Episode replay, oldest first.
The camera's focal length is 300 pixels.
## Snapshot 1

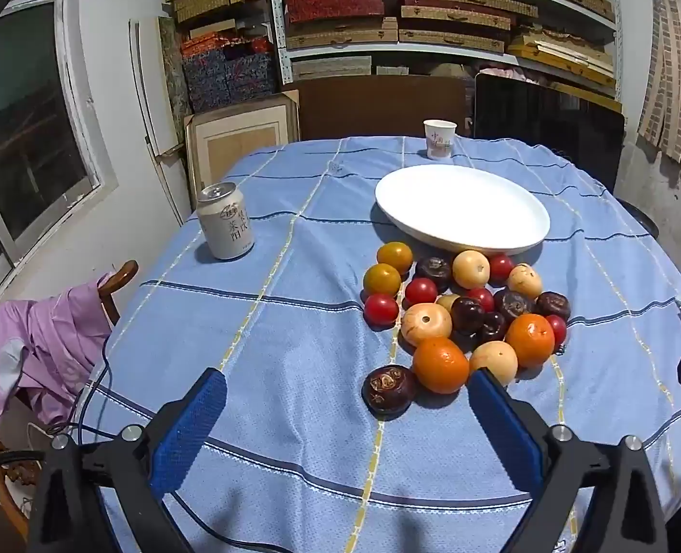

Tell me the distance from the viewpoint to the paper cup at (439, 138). approximately 55.8 cm
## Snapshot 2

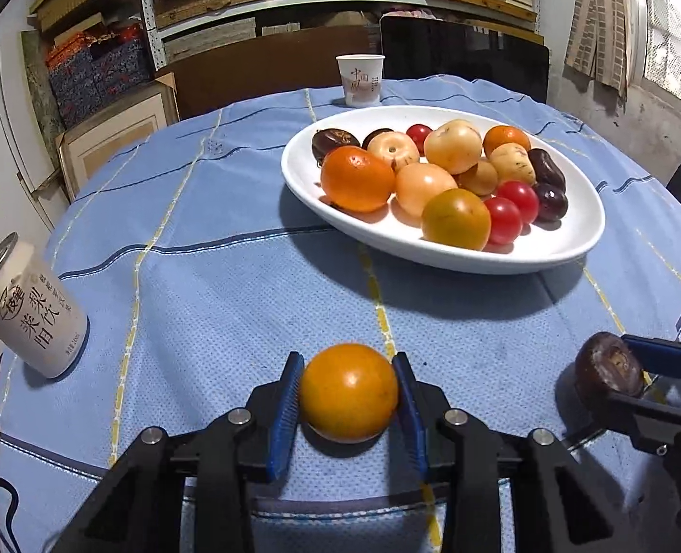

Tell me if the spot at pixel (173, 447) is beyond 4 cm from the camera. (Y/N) Y
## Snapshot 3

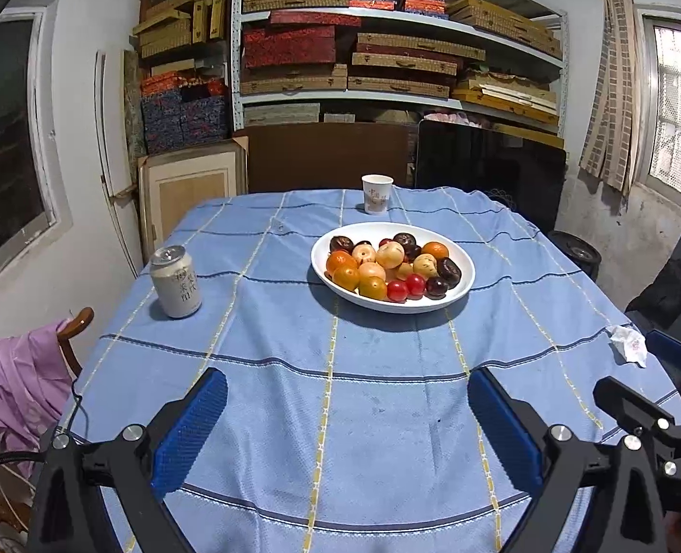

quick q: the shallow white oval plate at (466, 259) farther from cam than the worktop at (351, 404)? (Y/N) Y
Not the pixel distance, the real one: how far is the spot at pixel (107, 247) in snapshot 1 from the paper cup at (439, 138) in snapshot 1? approximately 130.6 cm
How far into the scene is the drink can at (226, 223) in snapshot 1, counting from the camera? approximately 34.1 cm
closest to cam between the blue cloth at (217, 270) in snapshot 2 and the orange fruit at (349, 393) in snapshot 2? the orange fruit
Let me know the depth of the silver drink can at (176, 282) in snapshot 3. approximately 35.0 cm
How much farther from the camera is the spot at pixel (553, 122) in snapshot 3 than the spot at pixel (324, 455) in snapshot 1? 107.3 cm
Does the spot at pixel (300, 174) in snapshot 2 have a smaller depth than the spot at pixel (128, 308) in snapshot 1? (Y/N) Y
